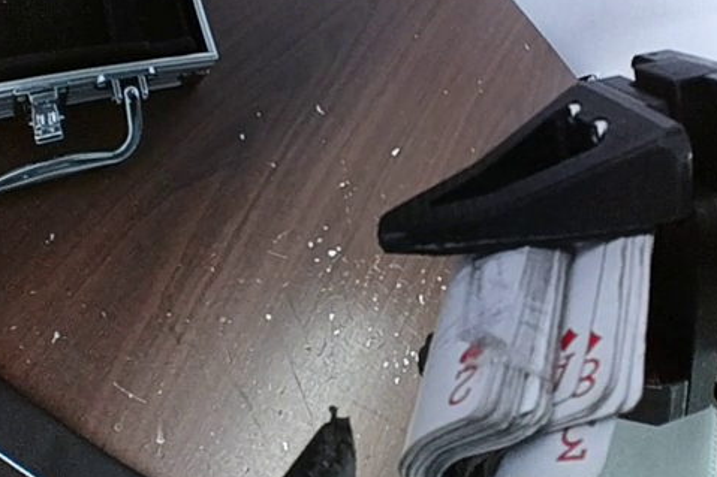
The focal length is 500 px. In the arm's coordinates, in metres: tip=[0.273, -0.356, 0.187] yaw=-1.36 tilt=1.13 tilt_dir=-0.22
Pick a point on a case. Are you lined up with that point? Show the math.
Case: at (36, 42)
Spot straight below the gripper: (433, 442)
Error right in the picture ≈ -0.140 m
Error up in the picture ≈ 0.165 m
Picture right, in the arm's axes = (cos(yaw), sin(yaw)) = (cos(-1.36), sin(-1.36)) = (0.209, -0.978)
Picture up, in the arm's axes = (-sin(yaw), cos(yaw)) = (0.978, 0.209)
Move = error right · picture right + error up · picture up = -0.140 · (0.209, -0.978) + 0.165 · (0.978, 0.209) = (0.132, 0.171) m
New position = tip + move = (0.273, -0.356) + (0.132, 0.171) = (0.405, -0.185) m
Length of the move = √(0.132² + 0.171²) = 0.216 m
Lined up (within 0.02 m)? 0.216 ≥ 0.02, so no
